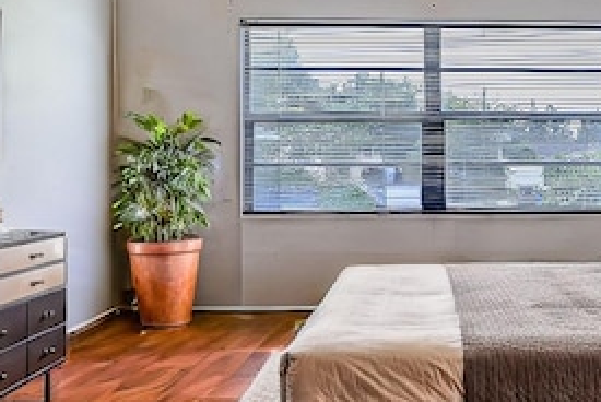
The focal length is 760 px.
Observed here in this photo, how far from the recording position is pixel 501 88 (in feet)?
18.0

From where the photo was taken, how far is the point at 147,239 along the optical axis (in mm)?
5388

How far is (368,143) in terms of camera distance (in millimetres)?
5640

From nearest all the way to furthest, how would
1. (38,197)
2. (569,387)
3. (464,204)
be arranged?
(569,387), (38,197), (464,204)

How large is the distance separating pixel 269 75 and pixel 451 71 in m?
1.35

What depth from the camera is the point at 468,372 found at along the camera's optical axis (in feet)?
7.21

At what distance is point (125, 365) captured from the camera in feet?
14.4

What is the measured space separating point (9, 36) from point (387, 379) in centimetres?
315

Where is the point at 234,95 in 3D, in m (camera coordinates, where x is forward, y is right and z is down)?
(5.71, -0.46, -0.78)

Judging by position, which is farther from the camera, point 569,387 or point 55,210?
point 55,210

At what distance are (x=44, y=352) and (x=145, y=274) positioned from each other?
1624 mm

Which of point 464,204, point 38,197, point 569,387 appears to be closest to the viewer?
point 569,387

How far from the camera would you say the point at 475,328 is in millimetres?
2418

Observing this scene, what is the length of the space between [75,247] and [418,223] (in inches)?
91.2

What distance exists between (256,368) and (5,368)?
126cm

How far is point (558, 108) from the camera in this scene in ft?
17.8

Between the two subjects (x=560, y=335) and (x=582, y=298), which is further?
(x=582, y=298)

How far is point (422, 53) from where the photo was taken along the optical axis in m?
5.56

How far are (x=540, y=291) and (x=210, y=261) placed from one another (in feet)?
10.5

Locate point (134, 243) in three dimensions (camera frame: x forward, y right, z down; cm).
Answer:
(534, -107, 28)

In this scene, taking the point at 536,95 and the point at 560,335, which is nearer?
the point at 560,335

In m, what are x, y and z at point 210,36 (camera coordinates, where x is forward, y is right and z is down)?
(5.74, -0.63, -1.22)

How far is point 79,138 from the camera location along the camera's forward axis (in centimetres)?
528
